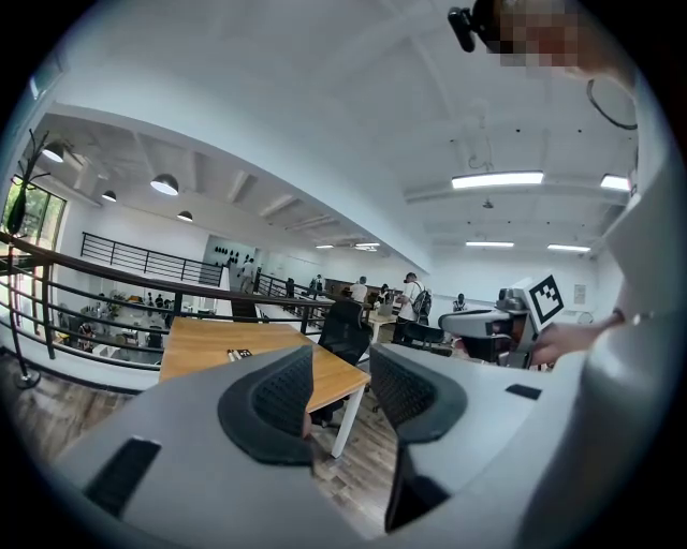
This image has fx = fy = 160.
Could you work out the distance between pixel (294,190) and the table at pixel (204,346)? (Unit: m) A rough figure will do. approximately 1.6 m
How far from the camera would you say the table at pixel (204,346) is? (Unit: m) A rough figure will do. approximately 0.7 m
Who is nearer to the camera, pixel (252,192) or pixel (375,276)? pixel (252,192)
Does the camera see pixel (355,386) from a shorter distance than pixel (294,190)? yes
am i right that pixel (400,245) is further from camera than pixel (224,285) no
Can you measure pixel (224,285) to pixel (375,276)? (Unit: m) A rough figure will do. approximately 5.6 m
